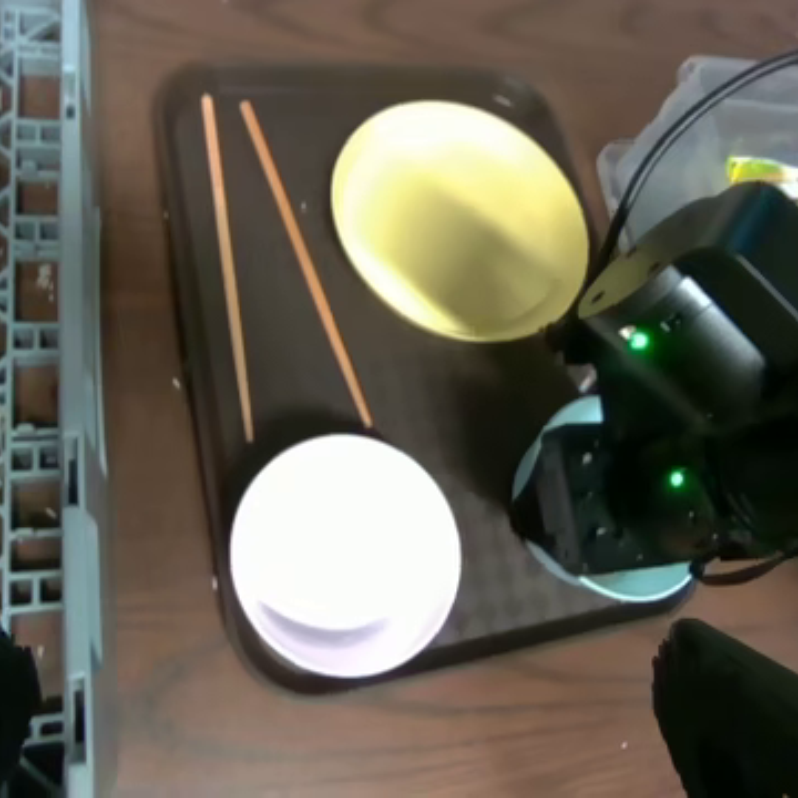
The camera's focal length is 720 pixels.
Input: Along the approach direction, how far must the gripper still advance to reach the white bowl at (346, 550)?
[A] 15.9 cm
[B] 25.5 cm
Output: [B] 25.5 cm
Input: Exercise: find the lateral displacement from the fingertips to the white bowl.
Output: right 0.6 cm
